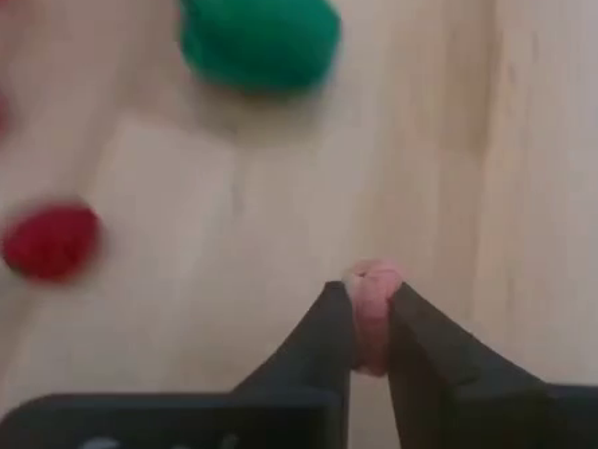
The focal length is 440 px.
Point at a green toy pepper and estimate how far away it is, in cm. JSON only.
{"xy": [260, 22], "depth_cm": 12.9}
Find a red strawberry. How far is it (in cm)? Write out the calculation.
Position in the image: (51, 241)
Edges: (50, 203), (50, 281)
Size in pixels = 281 - 203 = 78 px
Real size ~ 2.2 cm
Distance = focal length * real size / size in pixels = 440 * 2.2 / 78 = 12.4 cm
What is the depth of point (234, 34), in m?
0.13
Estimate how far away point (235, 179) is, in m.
0.15
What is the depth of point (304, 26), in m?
0.14
